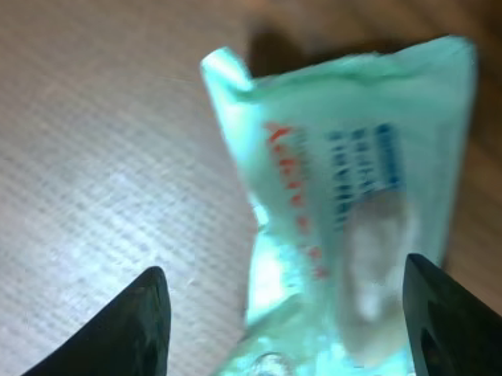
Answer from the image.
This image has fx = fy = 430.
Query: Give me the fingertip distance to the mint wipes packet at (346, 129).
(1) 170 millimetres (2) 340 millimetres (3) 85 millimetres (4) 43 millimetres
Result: (4)
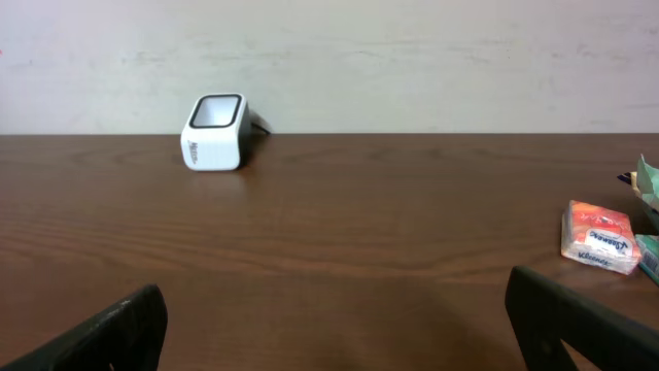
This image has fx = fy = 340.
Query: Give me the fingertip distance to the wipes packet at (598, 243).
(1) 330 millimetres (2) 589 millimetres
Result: (1)
